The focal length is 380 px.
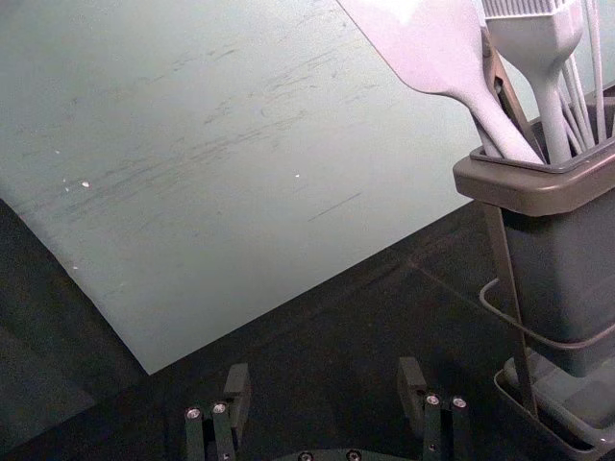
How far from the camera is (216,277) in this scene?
27.66 inches

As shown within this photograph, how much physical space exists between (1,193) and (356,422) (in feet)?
1.93

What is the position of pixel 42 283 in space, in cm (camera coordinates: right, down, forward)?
(-39.4, 8.7, 55.4)

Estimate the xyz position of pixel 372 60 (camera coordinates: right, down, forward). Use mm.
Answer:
(114, -296, 681)

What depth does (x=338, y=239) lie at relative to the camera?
0.77 meters

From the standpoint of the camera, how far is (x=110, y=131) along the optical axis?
1.896 ft

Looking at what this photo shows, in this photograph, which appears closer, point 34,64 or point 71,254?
point 34,64

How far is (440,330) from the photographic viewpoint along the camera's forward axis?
399mm

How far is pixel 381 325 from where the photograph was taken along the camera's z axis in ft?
1.42

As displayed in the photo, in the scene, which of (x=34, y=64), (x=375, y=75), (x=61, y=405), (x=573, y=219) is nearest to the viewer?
(x=573, y=219)

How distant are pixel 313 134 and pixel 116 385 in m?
0.54

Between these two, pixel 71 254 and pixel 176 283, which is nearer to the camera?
pixel 71 254

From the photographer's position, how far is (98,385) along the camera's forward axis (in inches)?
23.75

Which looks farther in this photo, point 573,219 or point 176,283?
point 176,283

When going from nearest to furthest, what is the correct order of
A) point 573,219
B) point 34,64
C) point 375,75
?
point 573,219, point 34,64, point 375,75

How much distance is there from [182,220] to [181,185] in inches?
2.38

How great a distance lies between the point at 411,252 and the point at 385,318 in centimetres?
11.7

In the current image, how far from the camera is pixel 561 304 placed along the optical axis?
181 mm

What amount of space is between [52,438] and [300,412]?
0.31 metres

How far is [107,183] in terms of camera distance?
0.60 metres

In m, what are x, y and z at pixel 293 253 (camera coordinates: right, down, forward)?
(-0.030, 0.055, 0.742)

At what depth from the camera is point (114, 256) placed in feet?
2.08

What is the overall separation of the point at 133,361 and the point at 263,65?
1.839 feet
